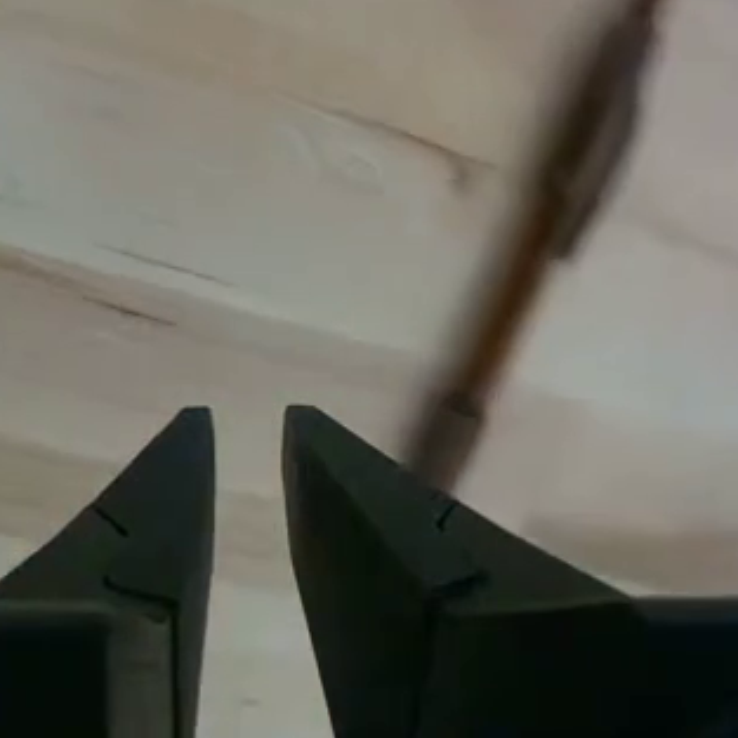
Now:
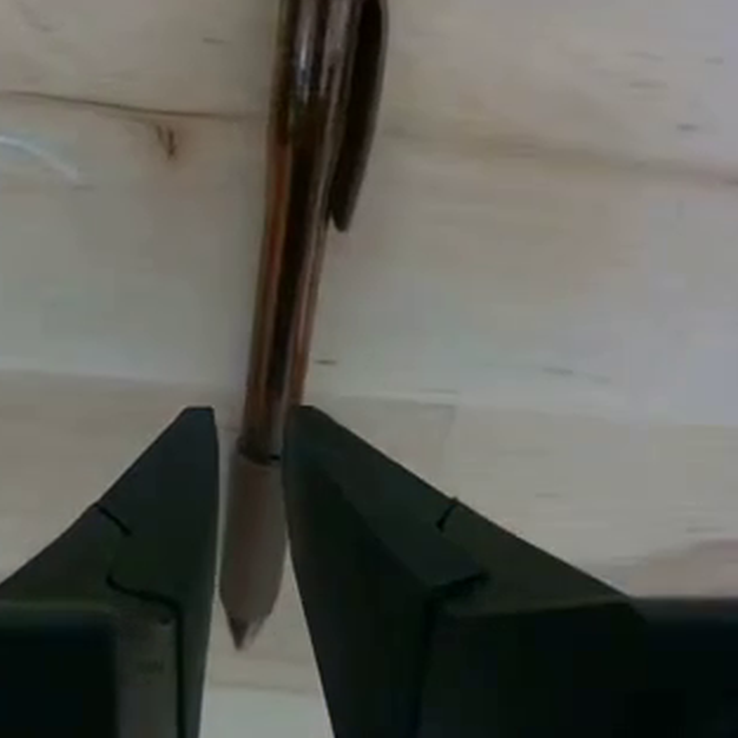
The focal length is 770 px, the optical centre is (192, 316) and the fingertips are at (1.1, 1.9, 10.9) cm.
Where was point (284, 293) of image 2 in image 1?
[509, 301]
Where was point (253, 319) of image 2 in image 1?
[475, 315]
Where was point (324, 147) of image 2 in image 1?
[575, 204]
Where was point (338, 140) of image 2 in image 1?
[590, 201]
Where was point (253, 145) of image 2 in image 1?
[515, 194]
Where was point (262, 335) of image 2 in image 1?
[485, 326]
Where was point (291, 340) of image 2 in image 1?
[506, 333]
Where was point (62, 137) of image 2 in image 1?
[395, 160]
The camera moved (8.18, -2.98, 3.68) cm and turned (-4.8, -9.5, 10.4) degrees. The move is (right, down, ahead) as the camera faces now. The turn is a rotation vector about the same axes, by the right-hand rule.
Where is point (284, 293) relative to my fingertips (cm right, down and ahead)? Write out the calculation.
Match in image 1: (509, 301)
Lens distortion: small
Corrected for the turn = (509, 301) rotated by (4.8, 9.5, -10.4) degrees = (659, 157)
Disparity in x = 659 - 284 = 375 px
Pixels from centre = 659 - 192 = 467 px
Depth = (focal length · move right - pixels from centre · move ahead) / disparity = (770 · 8.18 - 467 · 3.68) / 375 = (6298.6 - 1718.56) / 375 = 4580.04 / 375 = 12.2 cm
Right of the camera = (x - centre x) · depth / focal length = (284 - 192) · 12.2 / 770 = 1.5 cm
Down from the camera = (y - centre y) · depth / focal length = (293 - 316) · 12.2 / 770 = -0.4 cm
From the fingertips = (right, down, depth) - fingertips = (1.5, -0.4, 12.2) - (1.1, 1.9, 10.9) = (0.4, -2.3, 1.3) cm
Would closing now pinch that exact spot? no
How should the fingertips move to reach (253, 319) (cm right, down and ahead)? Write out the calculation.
Match in image 1: (475, 315)
Lens distortion: small
Corrected for the turn = (475, 315) rotated by (4.8, 9.5, -10.4) degrees = (621, 180)
Disparity in x = 621 - 253 = 368 px
Pixels from centre = 621 - 192 = 429 px
Depth = (focal length · move right - pixels from centre · move ahead) / disparity = (770 · 8.18 - 429 · 3.68) / 368 = (6298.6 - 1578.72) / 368 = 4719.88 / 368 = 12.8 cm
Right of the camera = (x - centre x) · depth / focal length = (253 - 192) · 12.8 / 770 = 1.0 cm
Down from the camera = (y - centre y) · depth / focal length = (319 - 316) · 12.8 / 770 = 0.0 cm
From the fingertips = (right, down, depth) - fingertips = (1.0, 0.0, 12.8) - (1.1, 1.9, 10.9) = (-0.1, -1.9, 1.9) cm
Would closing now pinch that exact spot? no
